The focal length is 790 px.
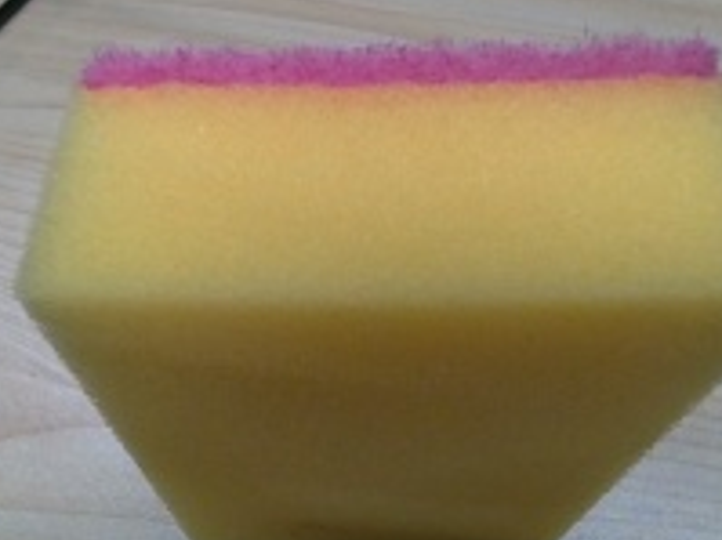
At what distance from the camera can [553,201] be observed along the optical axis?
0.241 ft

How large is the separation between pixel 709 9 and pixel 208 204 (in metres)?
0.26

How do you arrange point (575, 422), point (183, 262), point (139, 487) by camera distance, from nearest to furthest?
1. point (183, 262)
2. point (575, 422)
3. point (139, 487)

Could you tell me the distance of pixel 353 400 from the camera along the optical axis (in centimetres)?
8.8

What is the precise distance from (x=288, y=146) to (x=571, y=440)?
52 millimetres

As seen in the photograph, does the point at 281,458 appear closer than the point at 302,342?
No

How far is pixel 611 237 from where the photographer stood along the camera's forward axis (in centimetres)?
7.2

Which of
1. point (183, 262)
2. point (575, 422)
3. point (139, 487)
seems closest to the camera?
point (183, 262)

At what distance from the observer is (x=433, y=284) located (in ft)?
0.23

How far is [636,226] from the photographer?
7.2cm

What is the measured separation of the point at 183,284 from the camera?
69 millimetres

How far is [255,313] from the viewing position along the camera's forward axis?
0.07 m

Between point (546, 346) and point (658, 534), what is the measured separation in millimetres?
107

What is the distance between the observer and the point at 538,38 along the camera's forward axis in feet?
0.86

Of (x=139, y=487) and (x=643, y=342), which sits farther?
(x=139, y=487)

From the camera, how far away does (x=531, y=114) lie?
0.259 ft

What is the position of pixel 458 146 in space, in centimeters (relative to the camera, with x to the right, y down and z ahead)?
(0.9, -1.2, 7.7)

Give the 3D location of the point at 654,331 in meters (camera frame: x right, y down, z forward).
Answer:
(0.027, 0.006, 0.074)

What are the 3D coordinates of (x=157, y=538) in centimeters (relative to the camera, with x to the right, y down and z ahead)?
(-4.1, 5.4, 16.0)

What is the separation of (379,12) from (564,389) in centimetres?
21.1

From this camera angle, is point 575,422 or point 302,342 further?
point 575,422

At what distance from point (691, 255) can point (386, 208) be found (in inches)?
1.06
